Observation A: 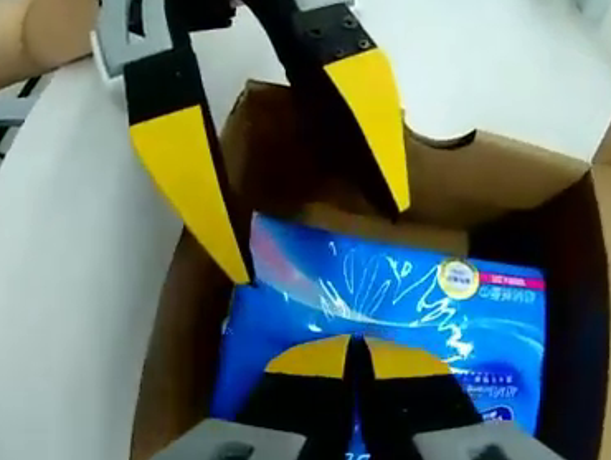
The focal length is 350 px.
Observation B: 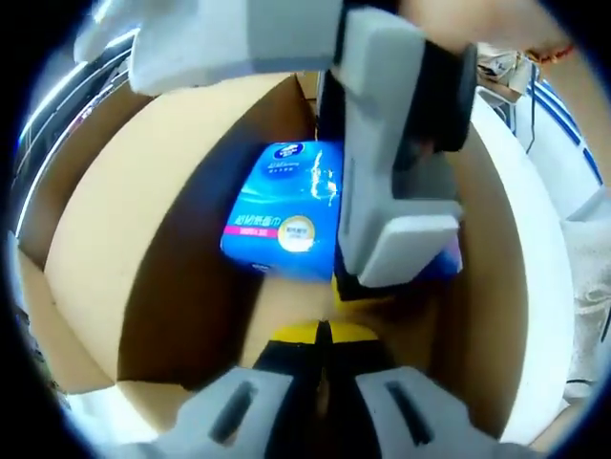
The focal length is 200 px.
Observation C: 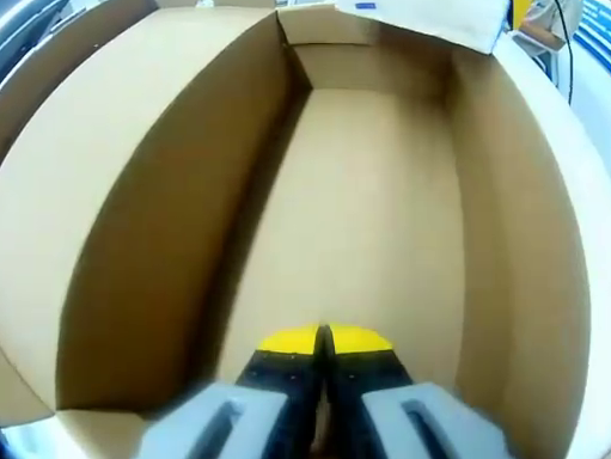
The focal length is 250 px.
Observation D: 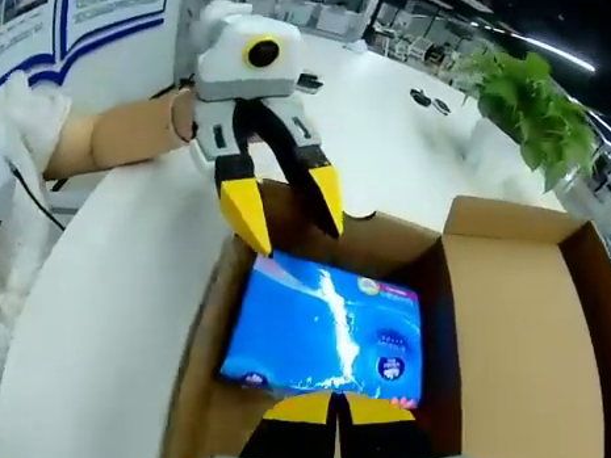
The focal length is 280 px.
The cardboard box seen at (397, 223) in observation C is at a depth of 5.7 inches.
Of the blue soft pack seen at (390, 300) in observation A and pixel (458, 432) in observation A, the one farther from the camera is the blue soft pack seen at (390, 300) in observation A.
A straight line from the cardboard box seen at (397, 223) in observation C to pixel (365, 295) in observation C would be 1.9 inches long.
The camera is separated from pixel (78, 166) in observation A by 8.2 inches.
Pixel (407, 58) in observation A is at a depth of 10.0 inches.
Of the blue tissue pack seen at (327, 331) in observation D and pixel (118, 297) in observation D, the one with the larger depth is pixel (118, 297) in observation D.
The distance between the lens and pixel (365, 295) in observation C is 5.1 inches.
